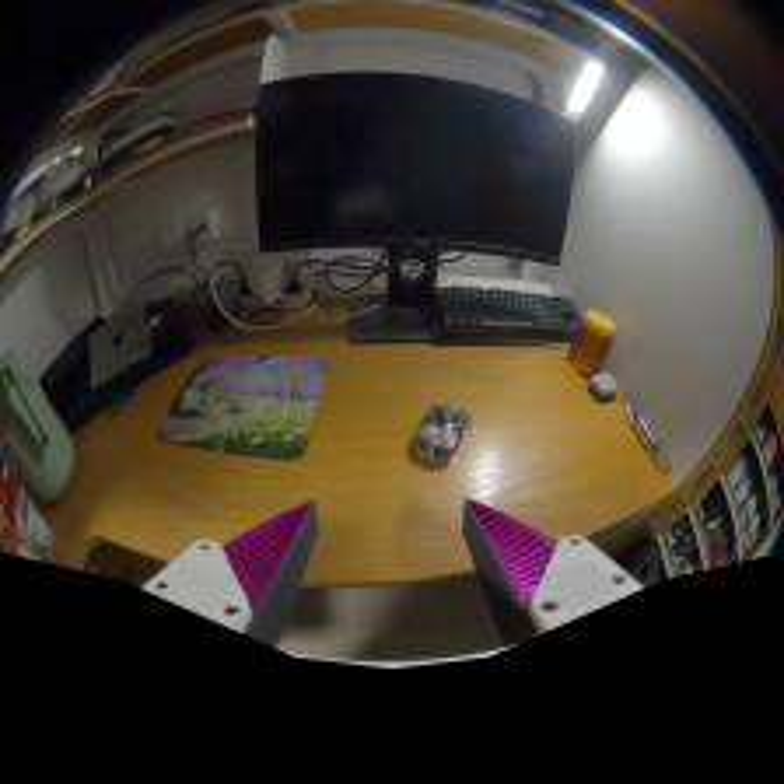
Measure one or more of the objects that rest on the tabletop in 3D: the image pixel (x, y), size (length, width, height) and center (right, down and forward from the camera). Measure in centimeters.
computer mouse: [439, 435], [8.1, 5.7, 3.4], [6.4, 5.5, 39.9] cm

